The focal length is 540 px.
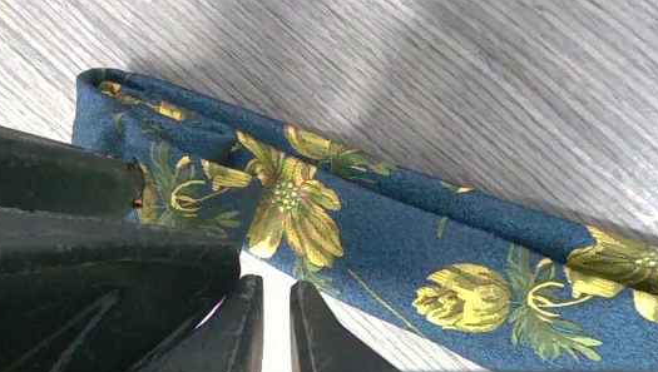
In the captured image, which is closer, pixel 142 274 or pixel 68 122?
pixel 142 274

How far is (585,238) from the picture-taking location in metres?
0.135

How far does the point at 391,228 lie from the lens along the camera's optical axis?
0.145 m

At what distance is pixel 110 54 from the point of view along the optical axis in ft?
0.563

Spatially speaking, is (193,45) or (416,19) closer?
(416,19)

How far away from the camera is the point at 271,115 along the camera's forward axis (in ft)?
0.523

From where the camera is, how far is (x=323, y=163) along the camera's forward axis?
6.00 inches

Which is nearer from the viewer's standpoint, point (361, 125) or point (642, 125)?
point (642, 125)

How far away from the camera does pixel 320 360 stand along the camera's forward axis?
8.6 centimetres

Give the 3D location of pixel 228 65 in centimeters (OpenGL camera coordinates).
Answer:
(-2.9, 3.5, -15.9)

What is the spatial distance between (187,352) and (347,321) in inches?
3.56

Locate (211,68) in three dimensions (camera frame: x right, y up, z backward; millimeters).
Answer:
(-35, 35, -161)

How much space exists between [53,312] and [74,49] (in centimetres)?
12.1

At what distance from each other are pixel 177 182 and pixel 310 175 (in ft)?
0.120

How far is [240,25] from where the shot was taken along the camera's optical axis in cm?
15.3

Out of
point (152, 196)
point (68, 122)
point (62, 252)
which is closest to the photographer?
point (62, 252)

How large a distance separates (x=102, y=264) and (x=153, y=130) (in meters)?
0.071

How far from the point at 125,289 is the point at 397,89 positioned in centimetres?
8.6

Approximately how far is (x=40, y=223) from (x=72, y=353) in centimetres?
2.6

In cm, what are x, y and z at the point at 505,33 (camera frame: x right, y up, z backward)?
(4.1, 3.5, -13.2)

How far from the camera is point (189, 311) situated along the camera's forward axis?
0.371ft

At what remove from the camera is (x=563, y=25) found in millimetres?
127

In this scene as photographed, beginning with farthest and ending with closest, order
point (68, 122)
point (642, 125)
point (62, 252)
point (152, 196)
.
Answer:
point (68, 122), point (152, 196), point (642, 125), point (62, 252)
